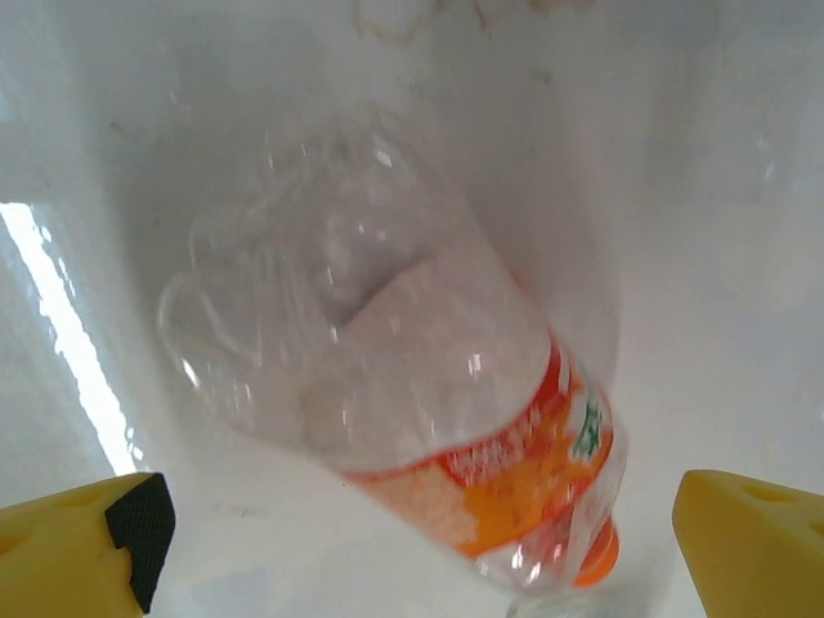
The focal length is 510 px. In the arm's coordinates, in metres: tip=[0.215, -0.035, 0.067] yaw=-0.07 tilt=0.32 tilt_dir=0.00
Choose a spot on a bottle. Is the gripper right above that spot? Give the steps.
Bottle: pixel (433, 398)
Going straight down, the gripper lands at: (421, 496)
Error right in the image ≈ 0.003 m
Error up in the image ≈ 0.021 m
Image right, in the arm's axes = (cos(yaw), sin(yaw)) = (cos(-0.07), sin(-0.07)) = (0.998, -0.070)
Image up, in the arm's axes = (-sin(yaw), cos(yaw)) = (0.070, 0.998)
Move = error right * image right + error up * image up = 0.003 * (0.998, -0.070) + 0.021 * (0.070, 0.998) = (0.004, 0.021) m
Goal = tip + move = (0.215, -0.035) + (0.004, 0.021) = (0.219, -0.014) m
Distance to move = sqrt(0.004^2 + 0.021^2) = 0.021 m
Lined up (within 0.02 m)? 0.021 >= 0.02, so no
